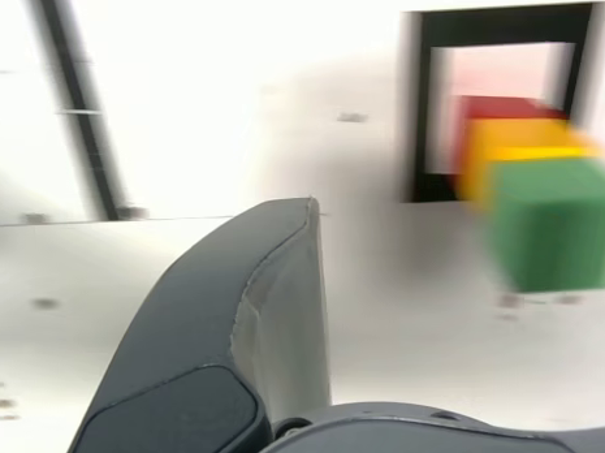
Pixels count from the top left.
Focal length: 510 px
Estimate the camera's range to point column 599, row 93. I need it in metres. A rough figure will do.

Somewhere near 0.27 m.

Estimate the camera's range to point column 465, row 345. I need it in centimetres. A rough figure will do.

I'd estimate 36 cm.

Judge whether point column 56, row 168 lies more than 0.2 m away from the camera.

Yes

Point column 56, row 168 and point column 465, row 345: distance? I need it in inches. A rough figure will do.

12 in

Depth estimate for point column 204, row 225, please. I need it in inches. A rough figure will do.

Its depth is about 13 in.

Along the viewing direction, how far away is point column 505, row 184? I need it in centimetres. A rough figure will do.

20 cm or so.

